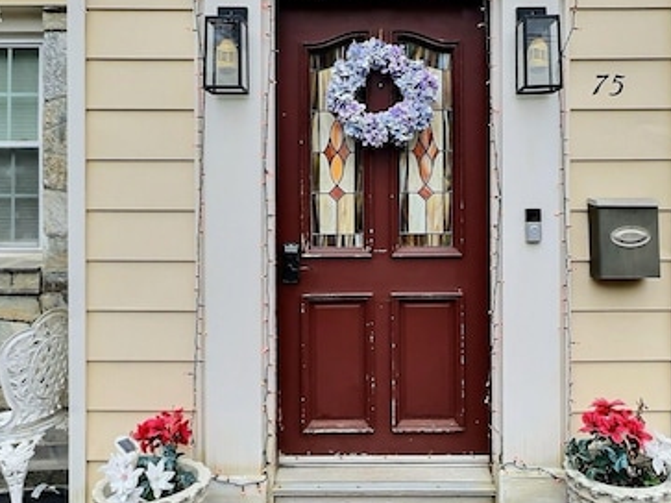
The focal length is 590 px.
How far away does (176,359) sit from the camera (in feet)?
8.47

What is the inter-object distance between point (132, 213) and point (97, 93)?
528 mm

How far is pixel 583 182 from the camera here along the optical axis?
95.4 inches

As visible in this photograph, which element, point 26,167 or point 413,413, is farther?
point 26,167

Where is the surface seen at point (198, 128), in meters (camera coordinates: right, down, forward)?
(-0.57, -0.52, 2.49)

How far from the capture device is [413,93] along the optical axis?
2.47 metres

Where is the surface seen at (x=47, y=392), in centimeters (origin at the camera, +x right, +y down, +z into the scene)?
(-124, 60, 269)

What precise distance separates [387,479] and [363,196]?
1224 millimetres

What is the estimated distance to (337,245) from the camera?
104 inches

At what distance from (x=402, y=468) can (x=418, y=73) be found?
5.66ft

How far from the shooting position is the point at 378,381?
105 inches

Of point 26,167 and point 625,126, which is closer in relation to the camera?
point 625,126

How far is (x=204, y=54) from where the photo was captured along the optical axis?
246cm

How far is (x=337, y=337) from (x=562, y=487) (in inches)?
44.6

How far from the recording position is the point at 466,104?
2527 mm

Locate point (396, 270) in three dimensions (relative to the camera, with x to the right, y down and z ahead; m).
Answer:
(0.28, 0.08, 2.63)

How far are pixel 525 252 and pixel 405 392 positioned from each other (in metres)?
0.83

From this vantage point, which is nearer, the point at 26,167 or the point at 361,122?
the point at 361,122

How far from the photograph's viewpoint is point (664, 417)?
248 cm

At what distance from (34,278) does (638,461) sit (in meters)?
3.07

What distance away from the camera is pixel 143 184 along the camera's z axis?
254 centimetres
